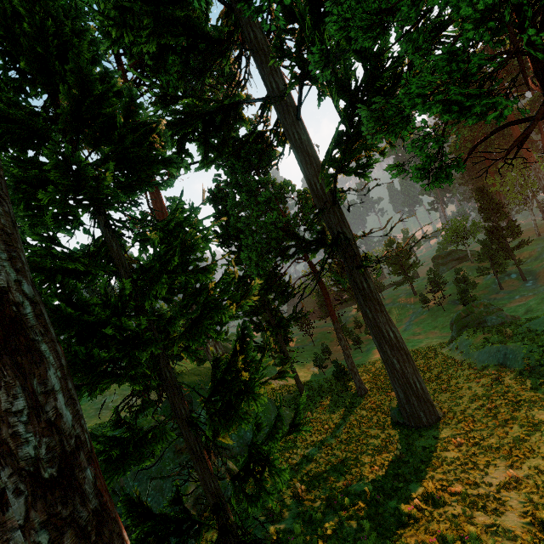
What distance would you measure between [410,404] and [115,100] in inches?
768

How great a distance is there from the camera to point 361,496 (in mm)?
10930

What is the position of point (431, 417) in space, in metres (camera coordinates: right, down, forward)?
(9.46, 8.65, 16.14)

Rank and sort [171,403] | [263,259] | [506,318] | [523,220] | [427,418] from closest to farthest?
[171,403], [427,418], [263,259], [506,318], [523,220]

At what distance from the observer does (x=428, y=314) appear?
47469 millimetres

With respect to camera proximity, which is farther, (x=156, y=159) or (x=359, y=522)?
(x=359, y=522)

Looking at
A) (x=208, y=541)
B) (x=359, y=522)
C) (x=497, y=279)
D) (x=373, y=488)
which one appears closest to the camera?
(x=359, y=522)

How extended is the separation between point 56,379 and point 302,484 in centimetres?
1456

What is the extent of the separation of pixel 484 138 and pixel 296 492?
1506cm

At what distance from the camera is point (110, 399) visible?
35.8 m

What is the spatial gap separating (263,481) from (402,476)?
31.9ft

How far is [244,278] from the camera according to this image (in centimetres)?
2780

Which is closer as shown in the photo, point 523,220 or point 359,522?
point 359,522

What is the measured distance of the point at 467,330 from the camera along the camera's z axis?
84.4 feet

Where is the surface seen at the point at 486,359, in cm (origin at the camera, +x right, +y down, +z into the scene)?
(1625, 660, 2059)

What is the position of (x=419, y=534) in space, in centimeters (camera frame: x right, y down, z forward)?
(409, 728, 755)

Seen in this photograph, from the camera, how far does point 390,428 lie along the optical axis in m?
17.2

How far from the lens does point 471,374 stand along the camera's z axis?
66.0 feet

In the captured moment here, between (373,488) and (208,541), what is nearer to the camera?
(208,541)

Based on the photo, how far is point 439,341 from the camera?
3516 centimetres

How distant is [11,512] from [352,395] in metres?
28.9

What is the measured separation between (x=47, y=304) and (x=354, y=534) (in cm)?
1104

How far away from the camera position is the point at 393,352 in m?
16.5
